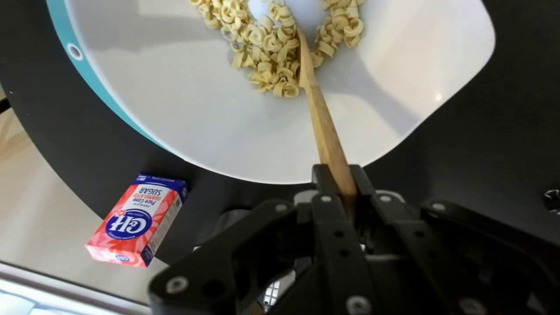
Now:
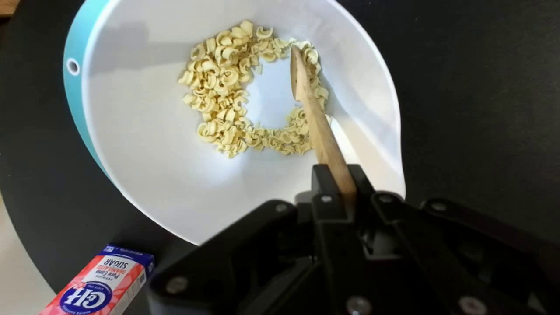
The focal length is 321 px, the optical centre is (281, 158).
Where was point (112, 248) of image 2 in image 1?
[144, 177]
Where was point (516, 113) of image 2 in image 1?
out of view
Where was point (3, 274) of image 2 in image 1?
[54, 206]
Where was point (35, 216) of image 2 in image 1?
[65, 152]
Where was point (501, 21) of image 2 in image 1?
out of view
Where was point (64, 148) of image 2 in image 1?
[73, 79]
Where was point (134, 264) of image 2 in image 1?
[168, 190]
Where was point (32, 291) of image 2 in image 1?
[83, 219]
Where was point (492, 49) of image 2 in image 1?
out of view
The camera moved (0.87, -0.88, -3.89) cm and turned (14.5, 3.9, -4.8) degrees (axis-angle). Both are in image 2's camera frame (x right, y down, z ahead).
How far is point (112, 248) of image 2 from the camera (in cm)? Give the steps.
Match in image 1: (144, 177)
Lens distortion: small
Corrected for the turn = (144, 177) rotated by (-14.5, -3.9, 4.8) degrees = (106, 250)
Parallax in x = 106 − 112 = -6 px, too small to triangulate
Depth ≈ 61.0 cm
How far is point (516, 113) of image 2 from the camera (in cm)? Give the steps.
Match in image 1: out of view, so can't triangulate
Depth ≈ 38.4 cm
